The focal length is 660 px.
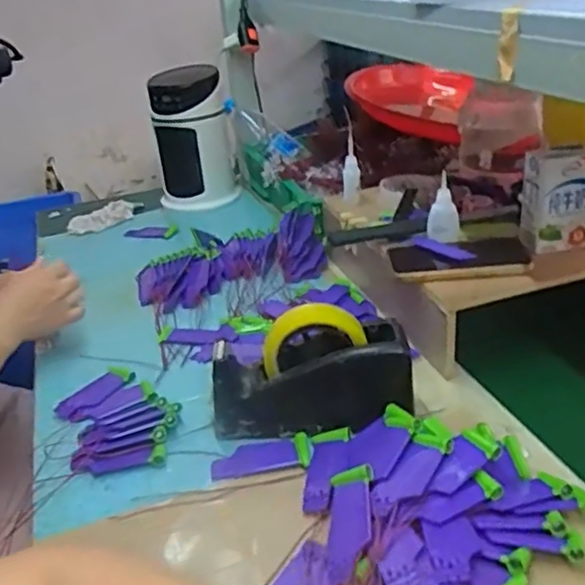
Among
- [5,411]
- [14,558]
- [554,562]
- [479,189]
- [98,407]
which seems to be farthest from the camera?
[5,411]

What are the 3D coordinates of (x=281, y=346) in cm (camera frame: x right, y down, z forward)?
(-1.1, 5.0, 61.6)

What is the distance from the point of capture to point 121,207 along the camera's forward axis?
1207mm

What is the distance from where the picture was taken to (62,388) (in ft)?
2.388

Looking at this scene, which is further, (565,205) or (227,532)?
(565,205)

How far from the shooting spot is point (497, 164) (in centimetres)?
93.3

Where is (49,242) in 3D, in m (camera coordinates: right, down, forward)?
(-0.418, -0.086, 1.117)

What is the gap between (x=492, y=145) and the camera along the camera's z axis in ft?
3.258

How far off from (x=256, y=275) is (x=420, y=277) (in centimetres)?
29.8

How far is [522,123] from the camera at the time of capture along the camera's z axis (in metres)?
0.922

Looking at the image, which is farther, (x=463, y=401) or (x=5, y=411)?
(x=5, y=411)

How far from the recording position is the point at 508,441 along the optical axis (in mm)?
576

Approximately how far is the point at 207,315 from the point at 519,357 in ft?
1.257

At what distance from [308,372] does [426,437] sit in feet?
0.391

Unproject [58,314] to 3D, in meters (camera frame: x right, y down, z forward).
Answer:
(-0.270, 0.025, 0.753)

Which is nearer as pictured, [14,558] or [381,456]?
[14,558]

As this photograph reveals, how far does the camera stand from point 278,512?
558mm

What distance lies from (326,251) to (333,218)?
0.074 metres

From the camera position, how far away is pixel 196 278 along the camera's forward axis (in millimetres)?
907

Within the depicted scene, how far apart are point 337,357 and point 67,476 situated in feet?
0.895

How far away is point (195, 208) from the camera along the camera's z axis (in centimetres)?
119.5

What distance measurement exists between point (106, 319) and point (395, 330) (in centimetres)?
43.2

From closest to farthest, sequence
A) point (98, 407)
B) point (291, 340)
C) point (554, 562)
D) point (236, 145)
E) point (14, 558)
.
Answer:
point (14, 558) → point (554, 562) → point (291, 340) → point (98, 407) → point (236, 145)
